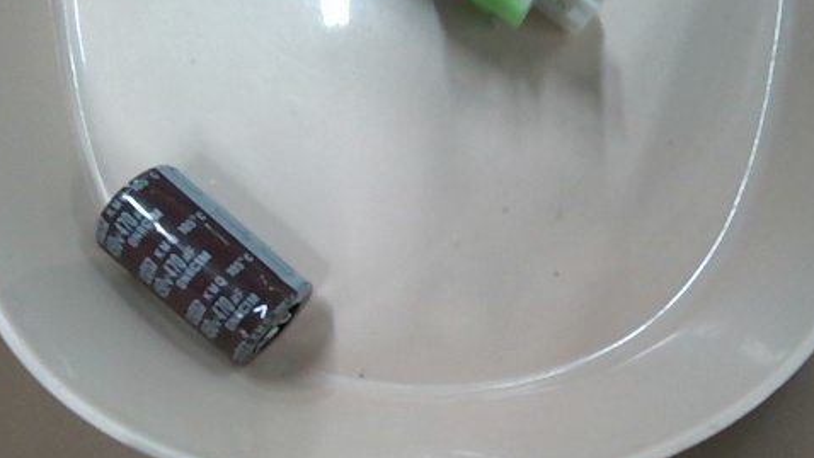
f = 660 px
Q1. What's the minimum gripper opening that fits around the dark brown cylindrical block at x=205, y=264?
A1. approximately 30 millimeters

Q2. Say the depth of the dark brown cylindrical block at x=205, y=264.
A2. approximately 180 millimeters

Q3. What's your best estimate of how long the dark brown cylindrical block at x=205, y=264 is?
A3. approximately 57 millimeters

